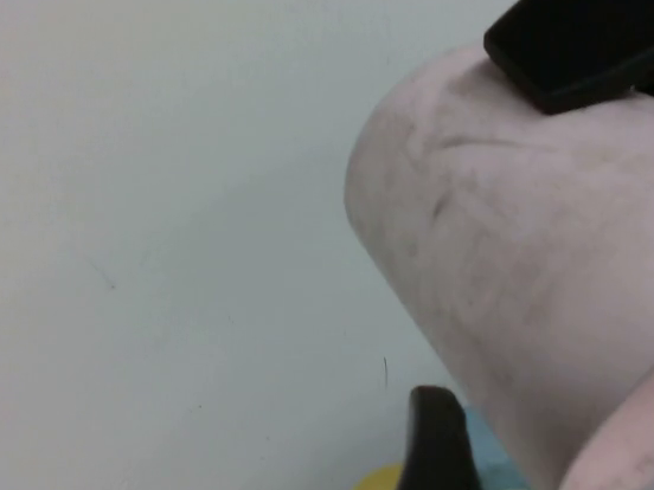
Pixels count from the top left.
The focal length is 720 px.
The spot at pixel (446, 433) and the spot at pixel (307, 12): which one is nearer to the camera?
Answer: the spot at pixel (446, 433)
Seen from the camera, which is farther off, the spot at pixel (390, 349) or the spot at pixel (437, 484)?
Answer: the spot at pixel (390, 349)
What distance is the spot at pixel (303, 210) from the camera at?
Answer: 16.7 inches
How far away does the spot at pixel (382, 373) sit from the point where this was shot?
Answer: 18.9 inches
